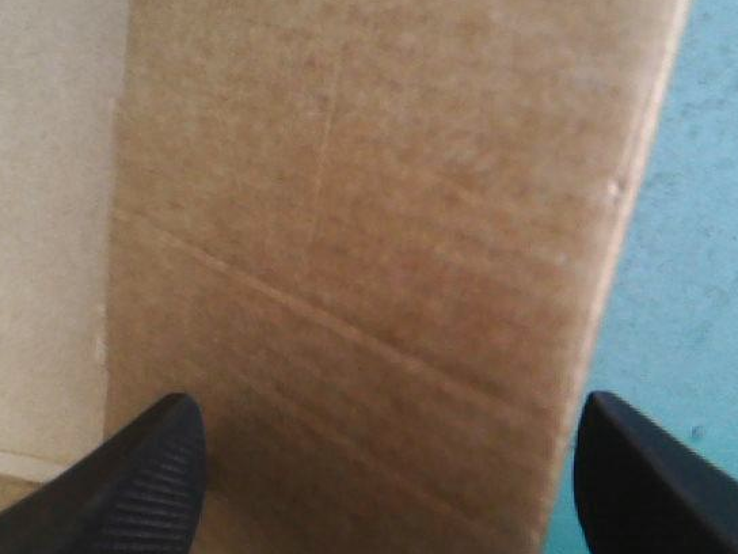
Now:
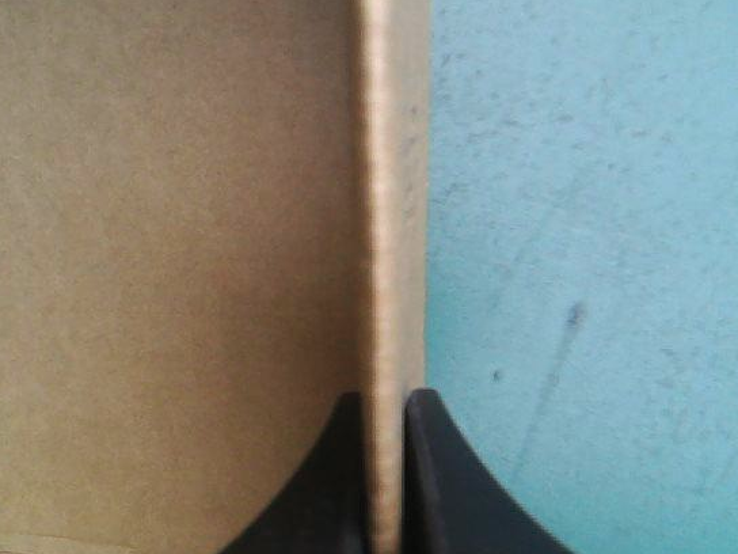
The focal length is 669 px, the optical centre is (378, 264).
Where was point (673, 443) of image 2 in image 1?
out of view
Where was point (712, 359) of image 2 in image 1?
out of view
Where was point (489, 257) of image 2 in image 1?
[698, 277]
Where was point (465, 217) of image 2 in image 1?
[670, 224]
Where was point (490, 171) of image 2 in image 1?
[711, 160]
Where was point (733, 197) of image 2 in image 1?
out of view
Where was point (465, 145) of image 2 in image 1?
[679, 123]
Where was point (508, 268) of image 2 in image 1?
[723, 292]
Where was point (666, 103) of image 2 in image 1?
out of view
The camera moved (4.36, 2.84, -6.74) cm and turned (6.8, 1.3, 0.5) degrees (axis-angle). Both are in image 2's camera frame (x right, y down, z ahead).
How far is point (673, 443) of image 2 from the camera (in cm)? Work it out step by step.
Match in image 1: out of view, so can't triangulate
Depth by eye ≈ 26.5 cm
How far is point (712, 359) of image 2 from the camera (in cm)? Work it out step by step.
Match in image 1: out of view, so can't triangulate
Depth by eye ≈ 26.2 cm
